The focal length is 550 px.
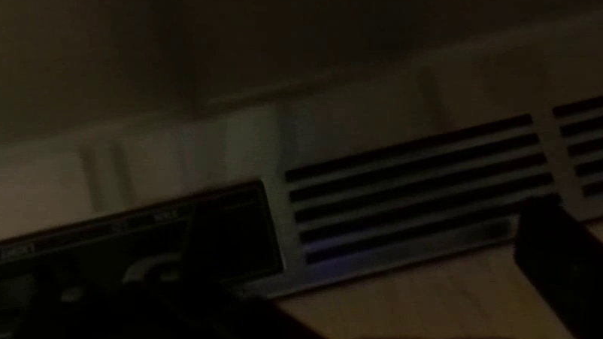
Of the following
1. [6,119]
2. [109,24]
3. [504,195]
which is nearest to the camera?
[109,24]

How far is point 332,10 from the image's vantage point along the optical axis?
152 millimetres

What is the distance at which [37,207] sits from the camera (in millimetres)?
167

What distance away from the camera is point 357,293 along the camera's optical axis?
172mm

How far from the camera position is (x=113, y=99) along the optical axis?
162 millimetres

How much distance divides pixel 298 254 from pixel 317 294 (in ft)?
0.045

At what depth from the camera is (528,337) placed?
173 millimetres

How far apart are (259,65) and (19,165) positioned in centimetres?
8.2

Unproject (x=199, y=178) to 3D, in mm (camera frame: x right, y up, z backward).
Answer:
(-32, -3, -172)

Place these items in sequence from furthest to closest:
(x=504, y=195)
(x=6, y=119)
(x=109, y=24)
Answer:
1. (x=504, y=195)
2. (x=6, y=119)
3. (x=109, y=24)

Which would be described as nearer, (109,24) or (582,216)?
(109,24)

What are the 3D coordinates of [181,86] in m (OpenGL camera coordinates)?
(-0.036, 0.025, -0.165)

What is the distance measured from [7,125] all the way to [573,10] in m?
0.179

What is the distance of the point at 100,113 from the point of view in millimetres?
166

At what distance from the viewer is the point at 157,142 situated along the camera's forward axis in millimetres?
172

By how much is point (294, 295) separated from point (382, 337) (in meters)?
0.029

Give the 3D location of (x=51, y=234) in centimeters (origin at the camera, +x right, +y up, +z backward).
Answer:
(-7.7, -2.0, -16.6)

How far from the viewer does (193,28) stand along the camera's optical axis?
143 millimetres

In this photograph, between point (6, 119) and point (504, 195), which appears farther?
point (504, 195)

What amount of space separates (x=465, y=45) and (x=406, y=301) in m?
0.084

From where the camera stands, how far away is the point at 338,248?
171 mm

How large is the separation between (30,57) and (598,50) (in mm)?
173

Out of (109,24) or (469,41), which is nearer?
(109,24)
